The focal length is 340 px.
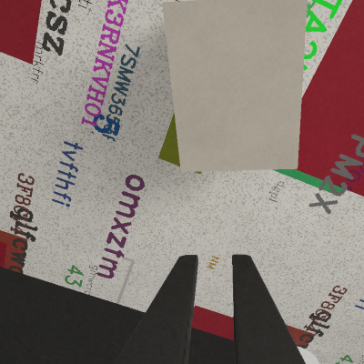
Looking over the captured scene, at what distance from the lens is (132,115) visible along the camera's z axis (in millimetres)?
274

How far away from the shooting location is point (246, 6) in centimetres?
14.4

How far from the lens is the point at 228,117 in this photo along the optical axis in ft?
0.550

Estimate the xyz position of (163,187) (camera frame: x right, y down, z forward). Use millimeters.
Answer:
(-16, 4, 299)

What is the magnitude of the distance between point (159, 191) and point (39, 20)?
0.156 m

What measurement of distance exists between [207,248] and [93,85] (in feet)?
0.573

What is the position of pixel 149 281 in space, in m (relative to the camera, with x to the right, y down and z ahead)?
(-0.032, 0.102, 0.352)

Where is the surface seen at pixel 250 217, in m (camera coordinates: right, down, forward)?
(0.062, 0.033, 0.301)

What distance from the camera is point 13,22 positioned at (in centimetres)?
25.6

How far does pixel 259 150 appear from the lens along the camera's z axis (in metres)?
0.173

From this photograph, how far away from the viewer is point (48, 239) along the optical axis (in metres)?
0.345

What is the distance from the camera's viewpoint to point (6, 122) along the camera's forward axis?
293mm

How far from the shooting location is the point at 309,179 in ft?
0.904

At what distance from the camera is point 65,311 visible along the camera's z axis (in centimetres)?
147.0
